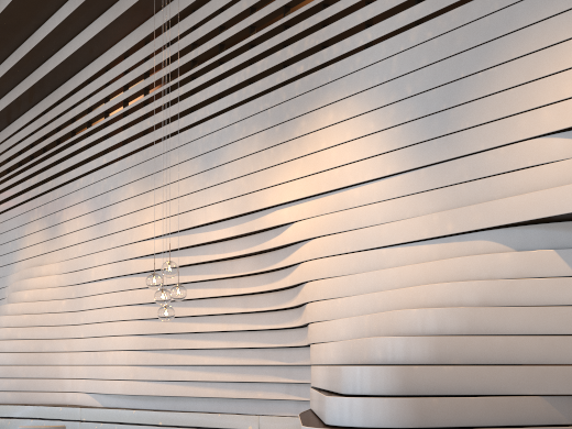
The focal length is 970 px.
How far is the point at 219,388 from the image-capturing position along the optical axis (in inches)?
412

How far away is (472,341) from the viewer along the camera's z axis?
19.4 ft

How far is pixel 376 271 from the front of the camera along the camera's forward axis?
7436mm

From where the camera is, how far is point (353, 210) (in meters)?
7.93

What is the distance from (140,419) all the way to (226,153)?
3522mm

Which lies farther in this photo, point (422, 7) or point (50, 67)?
point (50, 67)

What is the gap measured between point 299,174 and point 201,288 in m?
2.33

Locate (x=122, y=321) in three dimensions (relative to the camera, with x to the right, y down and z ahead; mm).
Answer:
(-1965, 1277, 11554)

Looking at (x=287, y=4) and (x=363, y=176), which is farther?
(x=287, y=4)

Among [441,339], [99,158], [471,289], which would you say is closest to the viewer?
[441,339]

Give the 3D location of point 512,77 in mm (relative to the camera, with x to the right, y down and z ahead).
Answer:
(1452, -863, 6664)

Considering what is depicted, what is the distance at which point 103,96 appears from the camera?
12.6 meters

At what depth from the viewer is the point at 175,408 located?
1104 centimetres

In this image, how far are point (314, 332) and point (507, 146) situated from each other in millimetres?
2388

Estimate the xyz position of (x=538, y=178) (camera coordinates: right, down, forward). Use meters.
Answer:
(1.58, -0.21, 6.39)

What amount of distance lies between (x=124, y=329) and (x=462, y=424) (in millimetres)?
6618

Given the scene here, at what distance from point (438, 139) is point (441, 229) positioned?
666mm

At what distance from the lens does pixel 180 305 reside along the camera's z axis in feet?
35.1

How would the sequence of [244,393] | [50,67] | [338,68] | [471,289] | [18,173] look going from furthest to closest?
[18,173]
[50,67]
[244,393]
[338,68]
[471,289]

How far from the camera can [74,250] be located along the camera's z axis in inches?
509

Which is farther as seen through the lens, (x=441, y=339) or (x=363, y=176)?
(x=363, y=176)

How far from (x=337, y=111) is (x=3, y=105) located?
27.4 feet

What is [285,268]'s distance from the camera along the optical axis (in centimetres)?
906
